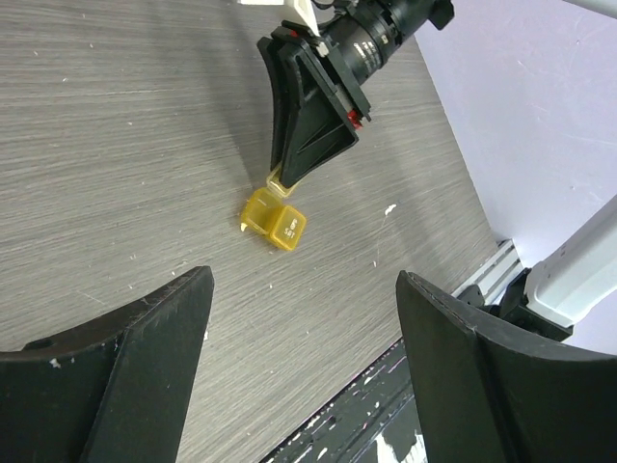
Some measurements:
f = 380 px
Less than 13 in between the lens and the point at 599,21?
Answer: no
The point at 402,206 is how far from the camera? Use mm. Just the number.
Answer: 540
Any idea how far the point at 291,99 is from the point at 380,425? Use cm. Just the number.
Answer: 34.4
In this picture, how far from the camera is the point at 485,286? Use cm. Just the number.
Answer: 63.9
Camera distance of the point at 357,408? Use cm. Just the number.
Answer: 39.2
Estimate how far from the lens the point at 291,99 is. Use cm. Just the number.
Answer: 30.6
